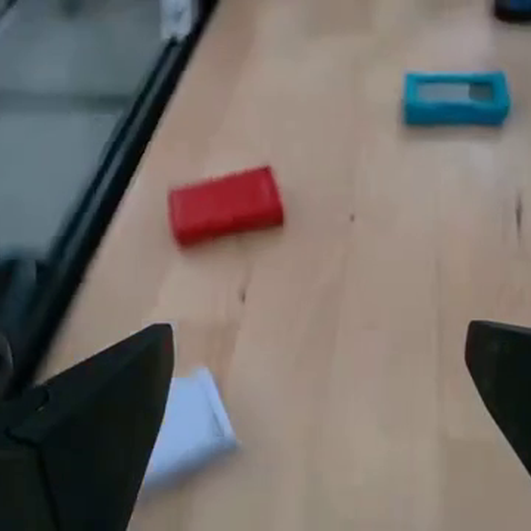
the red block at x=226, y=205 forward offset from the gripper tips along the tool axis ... 161 mm
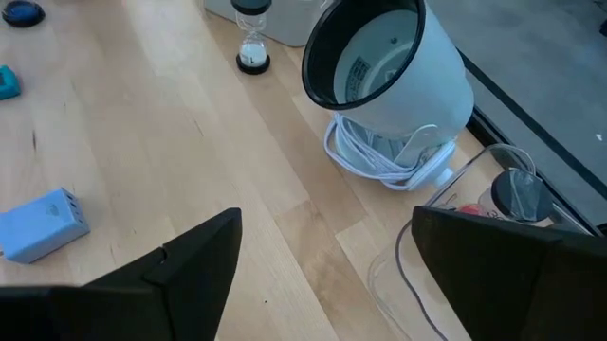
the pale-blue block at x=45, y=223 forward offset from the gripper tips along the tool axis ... 142 mm
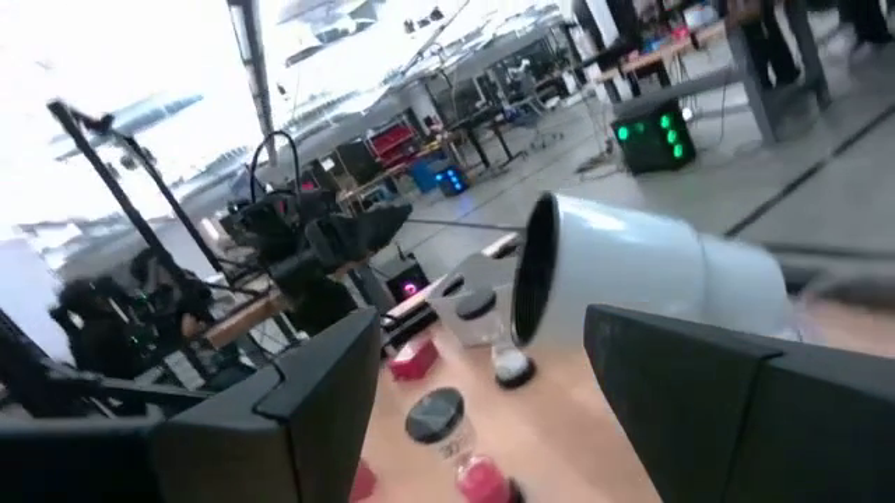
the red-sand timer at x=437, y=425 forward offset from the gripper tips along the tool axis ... 152 mm
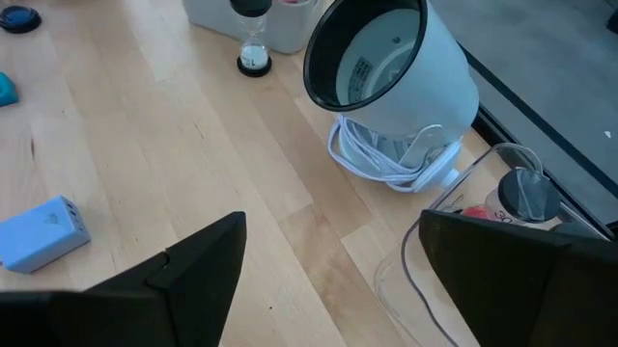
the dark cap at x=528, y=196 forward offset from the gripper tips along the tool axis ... 132 mm
